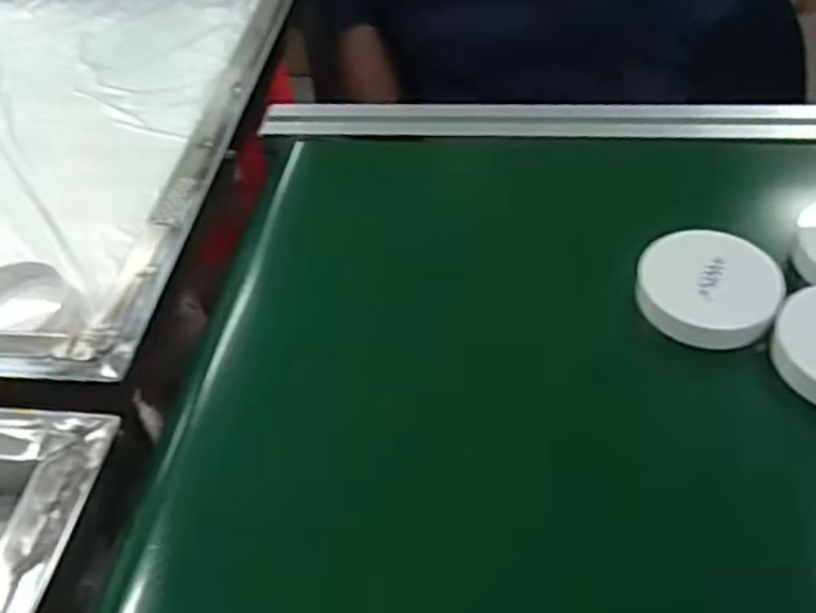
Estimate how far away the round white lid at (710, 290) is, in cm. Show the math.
Opposite edges: (635, 289), (786, 289)
Physical span ≈ 8.6 cm
Span in pixels = 786 − 635 = 151 px
Focal length ≈ 820 px
Distance from the camera = focal length × physical span ÷ span in pixels = 820 × 8.6 ÷ 151 = 46.7 cm
